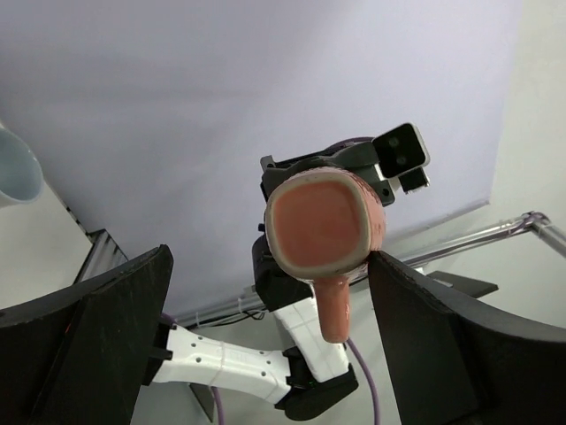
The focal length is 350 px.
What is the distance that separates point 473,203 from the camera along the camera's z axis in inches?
33.30

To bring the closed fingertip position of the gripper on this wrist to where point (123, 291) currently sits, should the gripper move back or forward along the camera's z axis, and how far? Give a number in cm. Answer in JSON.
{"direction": "back", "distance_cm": 4.4}

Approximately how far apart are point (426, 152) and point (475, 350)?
273 millimetres

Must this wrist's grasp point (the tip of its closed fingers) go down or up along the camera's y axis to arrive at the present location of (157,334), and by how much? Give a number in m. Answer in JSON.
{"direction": "down", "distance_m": 0.141}

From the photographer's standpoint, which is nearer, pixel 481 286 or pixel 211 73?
pixel 211 73

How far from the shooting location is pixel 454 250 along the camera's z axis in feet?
2.639

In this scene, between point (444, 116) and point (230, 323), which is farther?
point (230, 323)

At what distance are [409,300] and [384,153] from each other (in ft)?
0.795

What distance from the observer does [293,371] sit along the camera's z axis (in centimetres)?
52.6

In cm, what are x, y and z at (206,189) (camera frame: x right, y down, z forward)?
(-14.6, -5.0, 67.2)

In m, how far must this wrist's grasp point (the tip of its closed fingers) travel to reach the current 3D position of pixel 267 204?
0.022

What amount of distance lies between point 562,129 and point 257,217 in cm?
72.2

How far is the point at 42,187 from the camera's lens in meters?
0.405

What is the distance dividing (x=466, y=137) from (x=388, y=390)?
3.391ft

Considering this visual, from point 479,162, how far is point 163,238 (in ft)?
2.354

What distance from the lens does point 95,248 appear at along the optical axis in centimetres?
64.1

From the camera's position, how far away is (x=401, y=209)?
2.640ft

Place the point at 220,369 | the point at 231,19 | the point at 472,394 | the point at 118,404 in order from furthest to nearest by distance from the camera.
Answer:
the point at 231,19 → the point at 220,369 → the point at 118,404 → the point at 472,394

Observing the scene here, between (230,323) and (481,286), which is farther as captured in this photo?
(230,323)

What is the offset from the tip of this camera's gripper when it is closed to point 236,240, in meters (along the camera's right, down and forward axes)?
(-0.093, 0.038, 0.607)

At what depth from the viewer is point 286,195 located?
0.147 metres

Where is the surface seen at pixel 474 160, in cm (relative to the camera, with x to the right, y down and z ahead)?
(43.2, -12.1, 77.0)

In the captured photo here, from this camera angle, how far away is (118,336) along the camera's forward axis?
10.3 centimetres

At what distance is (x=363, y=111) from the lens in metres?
0.647

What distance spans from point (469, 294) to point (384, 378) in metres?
0.745

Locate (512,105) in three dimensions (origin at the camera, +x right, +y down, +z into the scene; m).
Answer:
(0.484, -0.229, 0.718)

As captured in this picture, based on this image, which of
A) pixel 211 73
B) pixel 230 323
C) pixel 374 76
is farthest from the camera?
pixel 230 323
